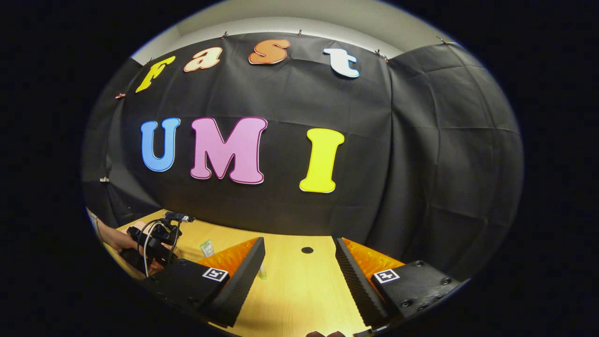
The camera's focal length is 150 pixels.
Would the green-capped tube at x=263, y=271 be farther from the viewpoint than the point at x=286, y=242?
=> nope
